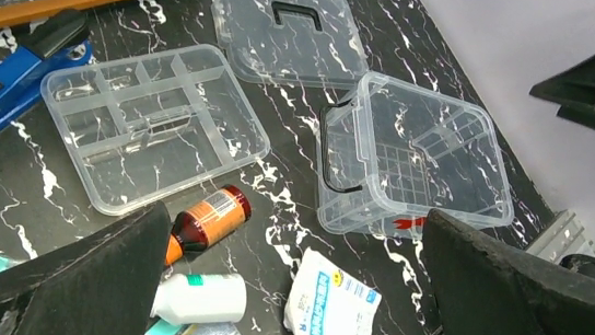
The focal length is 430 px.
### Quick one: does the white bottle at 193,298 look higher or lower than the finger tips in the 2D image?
In the 2D image, the white bottle at 193,298 appears lower than the finger tips.

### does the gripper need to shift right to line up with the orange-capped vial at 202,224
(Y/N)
N.

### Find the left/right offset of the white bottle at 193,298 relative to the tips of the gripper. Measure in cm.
It comes to 9.2 cm to the left.

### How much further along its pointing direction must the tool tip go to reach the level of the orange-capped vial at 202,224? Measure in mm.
135 mm.

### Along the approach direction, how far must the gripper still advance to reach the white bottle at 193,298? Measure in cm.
7.0 cm ahead.

